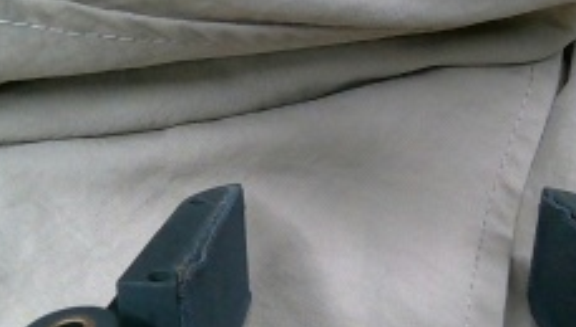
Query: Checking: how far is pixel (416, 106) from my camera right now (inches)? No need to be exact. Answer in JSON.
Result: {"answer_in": 6}
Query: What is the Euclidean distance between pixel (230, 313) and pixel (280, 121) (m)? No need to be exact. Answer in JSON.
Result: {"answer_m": 0.07}
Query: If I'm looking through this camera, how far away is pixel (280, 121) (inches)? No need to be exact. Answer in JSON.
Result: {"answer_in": 6}
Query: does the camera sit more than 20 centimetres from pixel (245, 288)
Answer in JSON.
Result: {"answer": false}
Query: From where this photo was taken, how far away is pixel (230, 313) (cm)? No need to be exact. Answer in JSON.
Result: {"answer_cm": 9}
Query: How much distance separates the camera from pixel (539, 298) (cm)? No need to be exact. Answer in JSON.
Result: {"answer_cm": 9}
